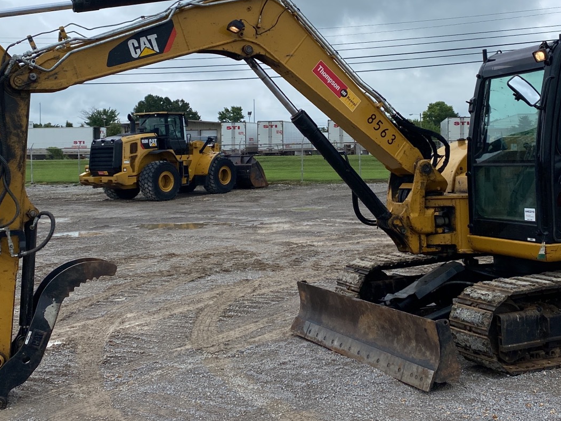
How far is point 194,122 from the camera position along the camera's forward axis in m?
76.7

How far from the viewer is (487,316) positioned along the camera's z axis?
224 inches

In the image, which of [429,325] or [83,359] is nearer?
[429,325]

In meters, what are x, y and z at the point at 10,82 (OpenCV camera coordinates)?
(-1.89, -0.90, 5.26)

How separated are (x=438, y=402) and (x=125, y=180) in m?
17.7

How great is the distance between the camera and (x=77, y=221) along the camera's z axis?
17.9m

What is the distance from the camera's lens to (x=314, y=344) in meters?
6.87

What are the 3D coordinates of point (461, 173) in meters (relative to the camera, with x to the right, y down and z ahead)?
(1.70, -0.34, 6.95)

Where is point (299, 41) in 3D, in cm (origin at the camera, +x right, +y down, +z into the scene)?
(16, -148, 646)

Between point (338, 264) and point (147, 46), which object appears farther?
point (338, 264)

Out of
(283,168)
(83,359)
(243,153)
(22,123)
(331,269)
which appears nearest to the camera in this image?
(22,123)

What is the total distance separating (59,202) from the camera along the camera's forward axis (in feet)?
76.6

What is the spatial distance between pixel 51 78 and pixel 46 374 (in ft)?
7.93

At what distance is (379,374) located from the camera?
19.5 ft

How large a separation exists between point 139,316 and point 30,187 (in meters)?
23.8

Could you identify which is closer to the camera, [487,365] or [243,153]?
[487,365]

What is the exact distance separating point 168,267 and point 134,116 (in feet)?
42.3

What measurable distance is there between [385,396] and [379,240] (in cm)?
852

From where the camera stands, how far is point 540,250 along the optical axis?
596 cm

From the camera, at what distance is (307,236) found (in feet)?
48.1

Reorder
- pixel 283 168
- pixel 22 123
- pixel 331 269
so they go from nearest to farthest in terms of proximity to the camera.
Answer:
pixel 22 123
pixel 331 269
pixel 283 168

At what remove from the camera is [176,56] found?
5947 mm

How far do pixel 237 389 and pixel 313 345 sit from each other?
1.30m
